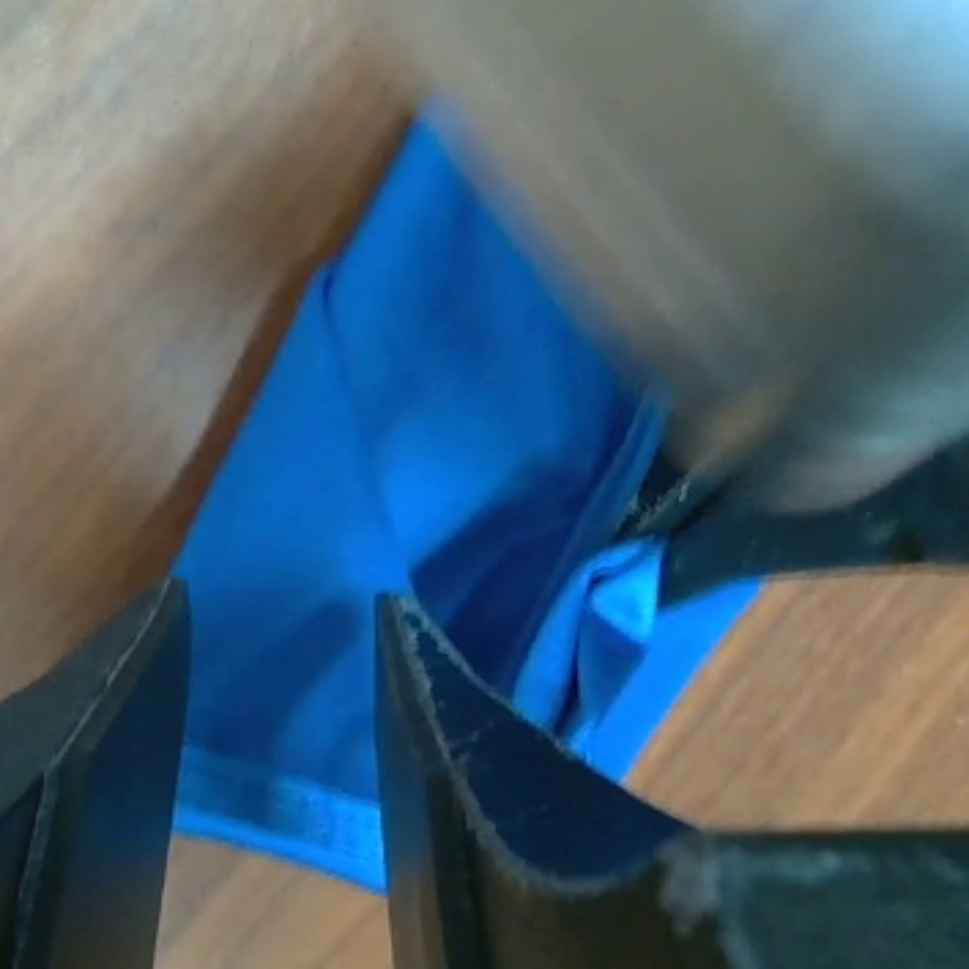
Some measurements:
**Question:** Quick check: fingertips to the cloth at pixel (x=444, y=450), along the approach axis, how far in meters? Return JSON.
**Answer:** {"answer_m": 0.037}

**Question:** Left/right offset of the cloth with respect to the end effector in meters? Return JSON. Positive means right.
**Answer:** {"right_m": 0.026}

